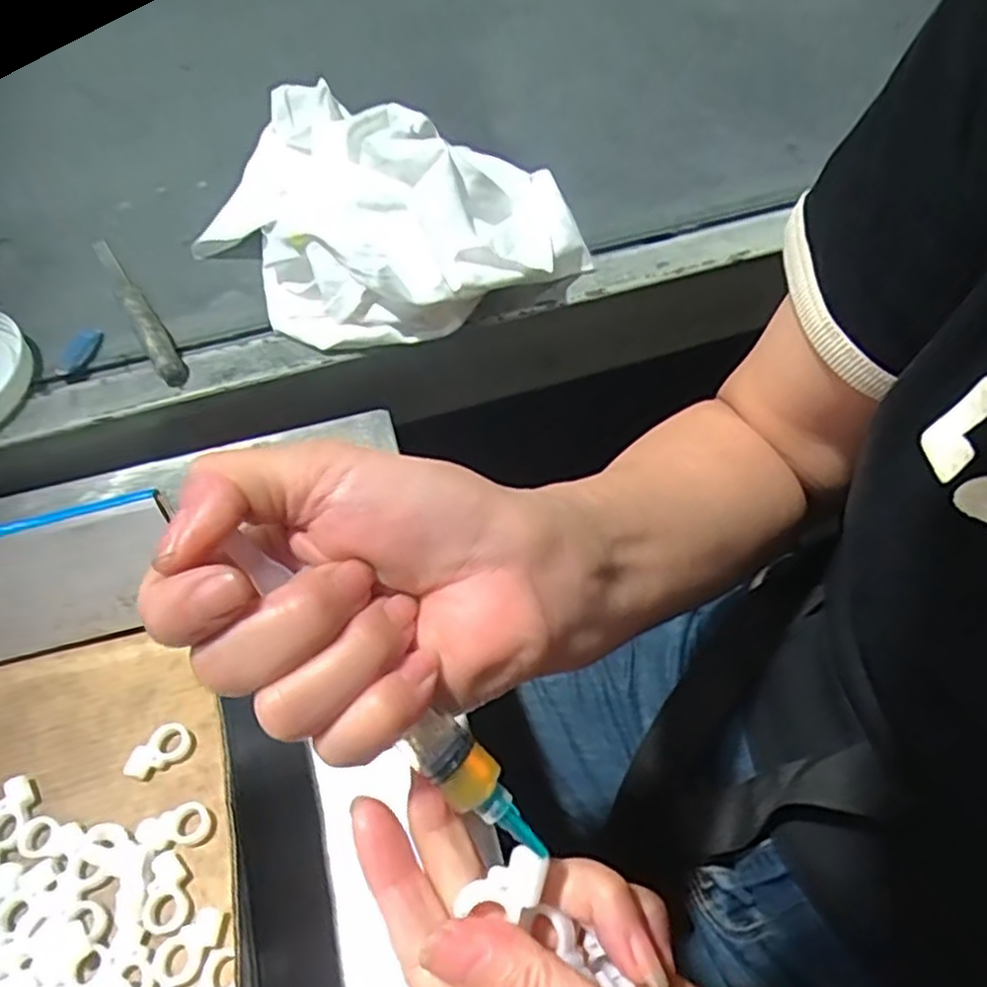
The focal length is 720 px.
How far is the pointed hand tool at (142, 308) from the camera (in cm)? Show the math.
Edge pixels: (102, 240), (180, 387)
True size parallel to the image plane ~ 11.3 cm
Size in pixels = sqrt((180 - 102)**2 + (387 - 240)**2) = 166 px
Depth = focal length * true size / size in pixels = 720 * 11.3 / 166 = 49.0 cm
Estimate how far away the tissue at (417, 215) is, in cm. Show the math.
Edge pixels: (265, 126), (587, 271)
True size parallel to the image plane ~ 24.1 cm
Size in pixels = sqrt((587 - 265)**2 + (271 - 126)**2) = 353 px
Depth = focal length * true size / size in pixels = 720 * 24.1 / 353 = 49.2 cm
